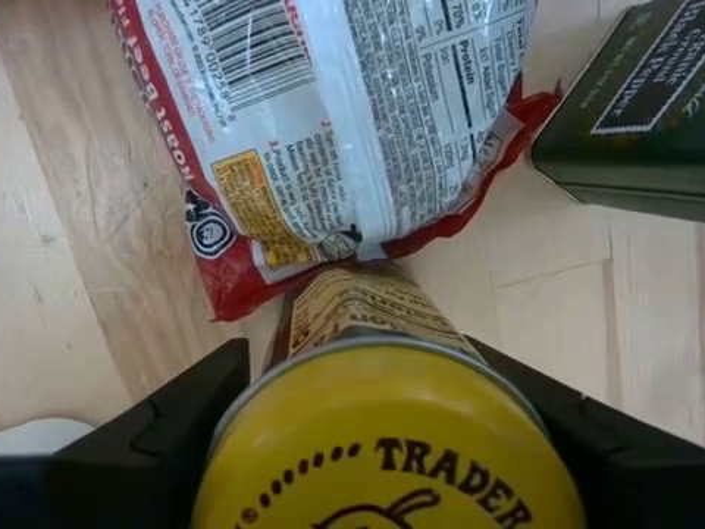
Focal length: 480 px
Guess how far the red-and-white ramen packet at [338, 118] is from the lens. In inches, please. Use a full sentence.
In camera coordinates, the red-and-white ramen packet at [338, 118] has a depth of 4.4 in.
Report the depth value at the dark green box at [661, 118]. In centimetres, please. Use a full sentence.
The range from the camera to the dark green box at [661, 118] is 11.5 cm.
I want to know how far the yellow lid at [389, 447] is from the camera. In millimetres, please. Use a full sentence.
Measured from the camera, the yellow lid at [389, 447] is 55 mm away.
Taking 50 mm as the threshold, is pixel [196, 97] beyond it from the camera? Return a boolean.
True
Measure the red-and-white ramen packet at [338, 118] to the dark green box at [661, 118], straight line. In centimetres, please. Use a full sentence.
The red-and-white ramen packet at [338, 118] and the dark green box at [661, 118] are 7.4 cm apart.
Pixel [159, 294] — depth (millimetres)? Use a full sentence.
Pixel [159, 294] appears at a camera distance of 153 mm.
